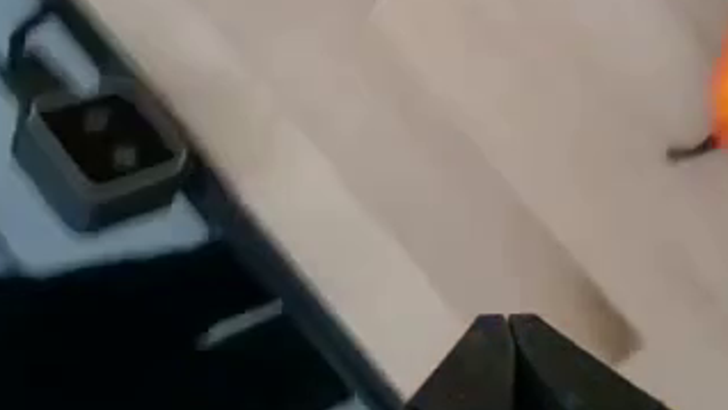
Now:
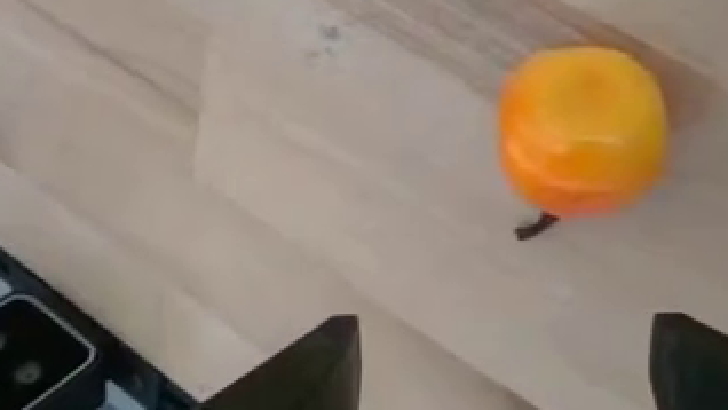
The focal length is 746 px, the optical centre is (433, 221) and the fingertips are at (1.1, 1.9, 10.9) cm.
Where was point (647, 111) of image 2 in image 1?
out of view
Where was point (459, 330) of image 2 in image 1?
[571, 222]
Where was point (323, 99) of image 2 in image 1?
out of view
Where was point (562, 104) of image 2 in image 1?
out of view
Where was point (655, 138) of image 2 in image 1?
out of view
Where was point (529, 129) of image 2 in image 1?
out of view
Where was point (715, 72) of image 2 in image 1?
out of view
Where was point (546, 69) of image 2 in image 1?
out of view
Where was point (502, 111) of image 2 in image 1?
[718, 44]
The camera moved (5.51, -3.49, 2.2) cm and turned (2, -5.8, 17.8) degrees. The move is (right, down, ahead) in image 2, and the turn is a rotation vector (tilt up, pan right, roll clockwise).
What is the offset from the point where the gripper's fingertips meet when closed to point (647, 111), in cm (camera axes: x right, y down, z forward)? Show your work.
In image 1: out of view, so can't triangulate
Depth ≈ 12.5 cm
Right of the camera = (x - centre x) × depth / focal length = (647 - 433) × 12.5 / 746 = 3.6 cm
Down from the camera = (y - centre y) × depth / focal length = (111 - 221) × 12.5 / 746 = -1.8 cm
Offset = (right, down, depth) - fingertips = (3.6, -1.8, 12.5) - (1.1, 1.9, 10.9) = (2.5, -3.7, 1.6) cm
Between the fingers? no
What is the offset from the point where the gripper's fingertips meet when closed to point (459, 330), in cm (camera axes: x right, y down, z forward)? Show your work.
In image 1: (571, 222)
Lens distortion: small
Corrected for the turn = (571, 222) rotated by (-2, 5.8, -17.8) degrees = (647, 193)
Disparity in x = 647 - 459 = 188 px
Pixels from centre = 647 - 433 = 214 px
Depth = (focal length × move right - pixels from centre × move ahead) / disparity = (746 × 5.51 - 214 × 2.2) / 188 = (4110.46 - 470.8) / 188 = 3639.66 / 188 = 19.4 cm
Right of the camera = (x - centre x) × depth / focal length = (459 - 433) × 19.4 / 746 = 0.7 cm
Down from the camera = (y - centre y) × depth / focal length = (330 - 221) × 19.4 / 746 = 2.8 cm
Offset = (right, down, depth) - fingertips = (0.7, 2.8, 19.4) - (1.1, 1.9, 10.9) = (-0.4, 0.9, 8.5) cm
Between the fingers? no
